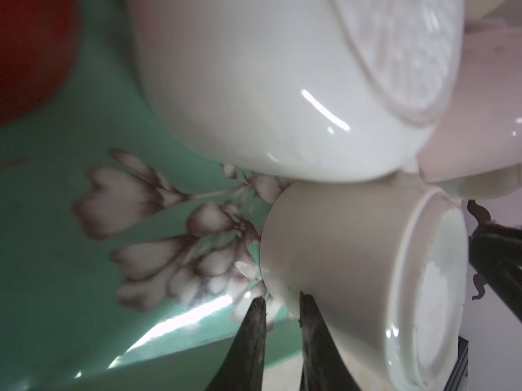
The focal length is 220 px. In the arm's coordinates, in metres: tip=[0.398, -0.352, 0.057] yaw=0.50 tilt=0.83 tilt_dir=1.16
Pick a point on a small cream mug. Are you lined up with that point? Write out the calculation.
Small cream mug: at (364, 270)
Where the gripper would land if lowered vertically: (237, 283)
Offset right in the picture ≈ 0.013 m
Offset up in the picture ≈ 0.021 m
Picture right, in the arm's axes = (cos(yaw), sin(yaw)) = (cos(0.50), sin(0.50)) = (0.878, 0.479)
Picture up, in the arm's axes = (-sin(yaw), cos(yaw)) = (-0.479, 0.878)
Move = offset right · picture right + offset up · picture up = 0.013 · (0.878, 0.479) + 0.021 · (-0.479, 0.878) = (0.001, 0.025) m
New position = tip + move = (0.398, -0.352) + (0.001, 0.025) = (0.399, -0.327) m
Length of the move = √(0.001² + 0.025²) = 0.025 m
Lined up (within 0.02 m)? 0.025 ≥ 0.02, so no
